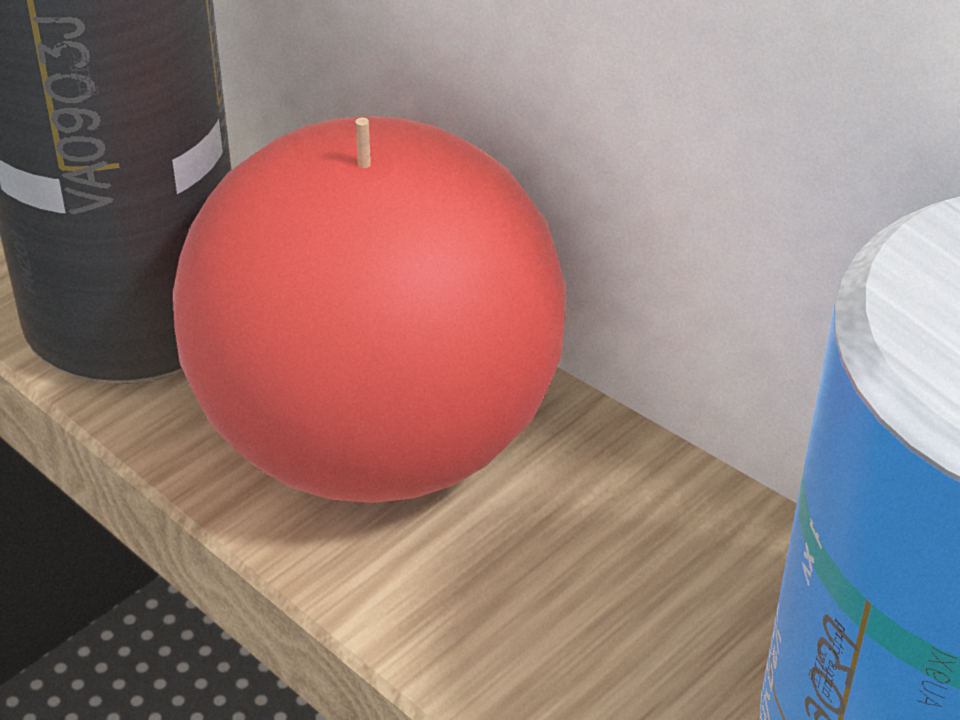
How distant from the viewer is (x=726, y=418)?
389mm

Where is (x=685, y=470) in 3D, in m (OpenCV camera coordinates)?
(0.045, 0.024, 0.395)

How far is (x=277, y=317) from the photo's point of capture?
339mm

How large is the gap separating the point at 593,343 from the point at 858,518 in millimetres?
140

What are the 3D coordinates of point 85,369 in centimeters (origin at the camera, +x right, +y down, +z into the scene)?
(-9.0, 0.2, 40.6)

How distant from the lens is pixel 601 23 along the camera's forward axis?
1.149ft

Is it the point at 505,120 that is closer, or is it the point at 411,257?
the point at 411,257

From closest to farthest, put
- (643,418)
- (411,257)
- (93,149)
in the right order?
(411,257) → (93,149) → (643,418)

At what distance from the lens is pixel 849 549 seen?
0.909 ft

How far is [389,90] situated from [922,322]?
0.173 m

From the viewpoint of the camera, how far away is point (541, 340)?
14.05 inches

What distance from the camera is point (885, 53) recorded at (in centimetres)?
30.9

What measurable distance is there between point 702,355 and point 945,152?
0.283 ft

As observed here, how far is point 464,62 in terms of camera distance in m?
0.384

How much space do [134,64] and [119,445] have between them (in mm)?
91

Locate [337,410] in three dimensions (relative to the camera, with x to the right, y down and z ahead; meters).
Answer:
(-0.027, 0.010, 0.342)

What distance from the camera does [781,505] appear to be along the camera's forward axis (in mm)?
388

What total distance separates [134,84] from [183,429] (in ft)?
0.278

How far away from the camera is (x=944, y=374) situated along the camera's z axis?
0.258m

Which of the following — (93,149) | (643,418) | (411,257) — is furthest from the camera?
(643,418)

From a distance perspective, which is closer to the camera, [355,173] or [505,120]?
[355,173]

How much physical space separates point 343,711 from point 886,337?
0.159 m

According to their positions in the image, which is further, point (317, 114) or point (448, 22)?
point (317, 114)
